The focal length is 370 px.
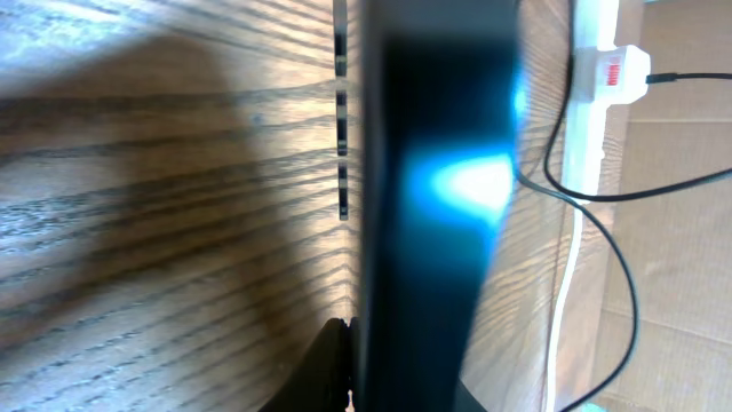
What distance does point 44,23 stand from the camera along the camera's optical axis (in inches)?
3.02

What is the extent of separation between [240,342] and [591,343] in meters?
0.818

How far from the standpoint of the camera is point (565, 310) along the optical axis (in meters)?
0.497

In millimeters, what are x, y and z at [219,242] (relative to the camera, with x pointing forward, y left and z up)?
(112, 45, -11)

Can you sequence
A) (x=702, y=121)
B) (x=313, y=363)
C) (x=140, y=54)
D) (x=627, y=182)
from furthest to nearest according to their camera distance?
(x=627, y=182) > (x=702, y=121) > (x=140, y=54) > (x=313, y=363)

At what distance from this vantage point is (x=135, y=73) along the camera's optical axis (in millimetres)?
90

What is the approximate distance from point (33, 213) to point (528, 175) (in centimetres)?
31.3

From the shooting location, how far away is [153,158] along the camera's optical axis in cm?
9.6

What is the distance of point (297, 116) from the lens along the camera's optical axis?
12.8 centimetres

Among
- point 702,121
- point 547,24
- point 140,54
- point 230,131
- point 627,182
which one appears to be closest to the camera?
point 140,54

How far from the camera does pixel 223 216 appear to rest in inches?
4.41

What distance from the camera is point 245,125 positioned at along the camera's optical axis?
0.374 feet

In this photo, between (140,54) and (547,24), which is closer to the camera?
(140,54)

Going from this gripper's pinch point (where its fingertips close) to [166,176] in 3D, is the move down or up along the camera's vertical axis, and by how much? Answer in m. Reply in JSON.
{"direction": "up", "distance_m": 0.042}

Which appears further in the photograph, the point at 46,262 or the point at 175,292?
the point at 175,292

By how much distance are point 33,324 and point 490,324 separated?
0.278 metres

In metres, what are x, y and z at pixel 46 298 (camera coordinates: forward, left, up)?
(0.083, 0.072, -0.021)

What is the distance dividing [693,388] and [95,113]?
0.983m

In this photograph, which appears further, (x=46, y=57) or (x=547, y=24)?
(x=547, y=24)

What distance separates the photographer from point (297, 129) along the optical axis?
129 mm

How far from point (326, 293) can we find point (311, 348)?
73 millimetres

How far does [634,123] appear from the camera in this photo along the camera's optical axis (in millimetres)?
709

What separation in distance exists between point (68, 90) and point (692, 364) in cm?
96.7

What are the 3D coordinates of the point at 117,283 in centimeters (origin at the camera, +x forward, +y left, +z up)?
(9.3, 6.3, -1.9)

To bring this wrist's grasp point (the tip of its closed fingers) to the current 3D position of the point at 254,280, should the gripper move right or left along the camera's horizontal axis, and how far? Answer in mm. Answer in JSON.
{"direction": "left", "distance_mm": 36}

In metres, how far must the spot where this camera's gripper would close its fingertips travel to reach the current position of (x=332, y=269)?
0.057

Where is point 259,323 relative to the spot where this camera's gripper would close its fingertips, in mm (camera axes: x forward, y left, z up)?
(32, 36, -6)
